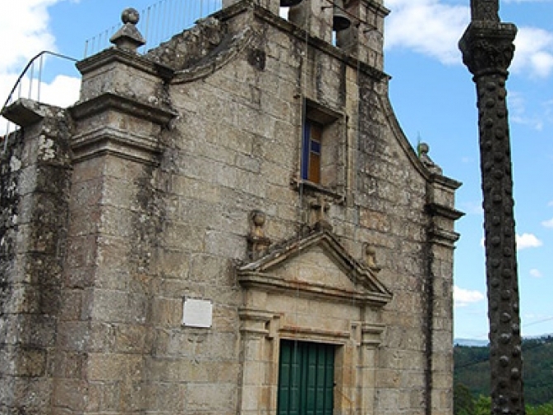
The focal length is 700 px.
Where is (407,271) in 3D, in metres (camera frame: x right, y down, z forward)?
(1.84, 0.90, 9.84)

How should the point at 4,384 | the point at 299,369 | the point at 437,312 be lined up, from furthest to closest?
the point at 437,312 > the point at 299,369 > the point at 4,384

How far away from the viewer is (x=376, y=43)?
10192 mm

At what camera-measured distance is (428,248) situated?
10260mm

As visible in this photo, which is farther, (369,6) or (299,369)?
(369,6)

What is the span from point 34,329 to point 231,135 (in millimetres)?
2858

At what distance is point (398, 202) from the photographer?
9.88 m

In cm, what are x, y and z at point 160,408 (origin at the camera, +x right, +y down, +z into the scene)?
(-110, 191, 667)

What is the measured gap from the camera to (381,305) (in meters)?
9.12

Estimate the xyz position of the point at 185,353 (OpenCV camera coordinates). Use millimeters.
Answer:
(-896, 1437, 6919)

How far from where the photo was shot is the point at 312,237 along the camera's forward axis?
8.24m

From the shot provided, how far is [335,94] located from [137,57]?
3230 mm

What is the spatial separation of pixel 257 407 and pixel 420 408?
10.4ft

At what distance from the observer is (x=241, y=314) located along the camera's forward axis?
7.45m

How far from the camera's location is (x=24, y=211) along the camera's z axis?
6669mm

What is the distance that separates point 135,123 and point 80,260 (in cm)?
139

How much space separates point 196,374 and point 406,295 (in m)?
3.78

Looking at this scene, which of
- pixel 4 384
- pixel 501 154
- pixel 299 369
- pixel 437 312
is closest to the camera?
pixel 501 154

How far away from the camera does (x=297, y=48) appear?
8.76m

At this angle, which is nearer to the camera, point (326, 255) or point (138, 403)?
point (138, 403)

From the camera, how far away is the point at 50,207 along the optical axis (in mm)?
6670

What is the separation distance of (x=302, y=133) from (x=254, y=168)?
114 centimetres

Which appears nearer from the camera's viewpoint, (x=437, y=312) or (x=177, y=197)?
(x=177, y=197)
